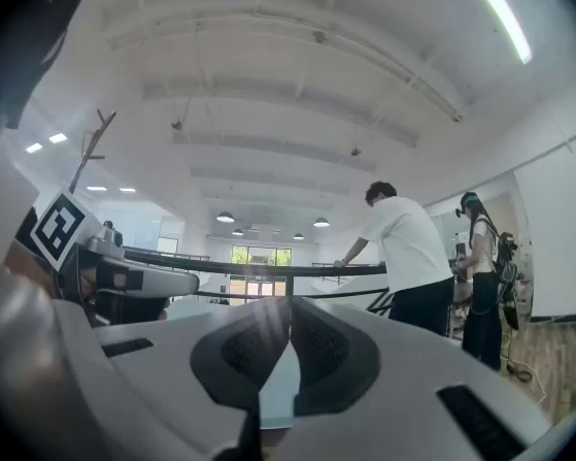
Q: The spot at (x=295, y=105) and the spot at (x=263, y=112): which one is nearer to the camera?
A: The spot at (x=295, y=105)
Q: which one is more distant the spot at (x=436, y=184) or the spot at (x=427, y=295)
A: The spot at (x=436, y=184)
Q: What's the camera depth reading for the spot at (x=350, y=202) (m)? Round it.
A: 5.2 m
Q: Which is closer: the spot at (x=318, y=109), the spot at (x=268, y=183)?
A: The spot at (x=318, y=109)
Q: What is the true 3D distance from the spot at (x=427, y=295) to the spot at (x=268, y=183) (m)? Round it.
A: 4.6 m
